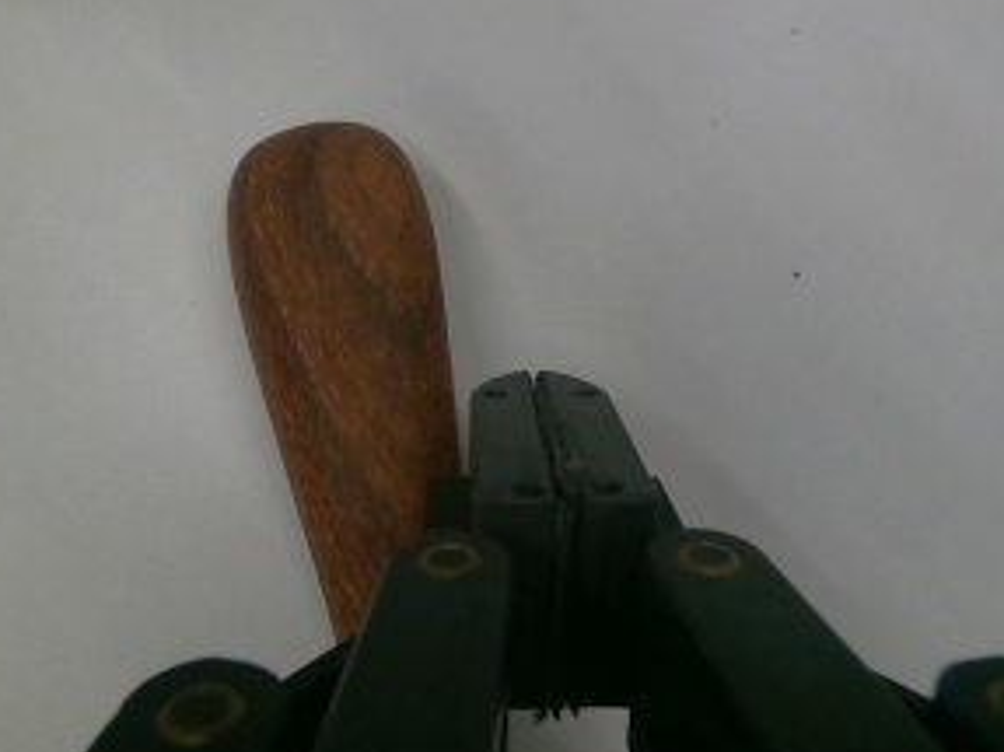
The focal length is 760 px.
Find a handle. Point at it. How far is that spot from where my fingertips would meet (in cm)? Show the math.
Where the fingertips would meet: at (527, 428), depth ≈ 11.2 cm
Handle: at (344, 348), depth ≈ 9.2 cm
Ahead = object depth - fingertip depth = 9.2 - 11.2 = -2.0 cm
Right of the fingertips ≈ -2.4 cm
Down from the fingertips ≈ -1.1 cm
Straight-line distance = √(ahead² + right² + down²) = √((-2.0)² + (-2.4)² + (-1.1)²) = 3.3 cm
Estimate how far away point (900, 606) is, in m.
0.126
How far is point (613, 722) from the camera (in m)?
0.121
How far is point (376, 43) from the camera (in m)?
0.133
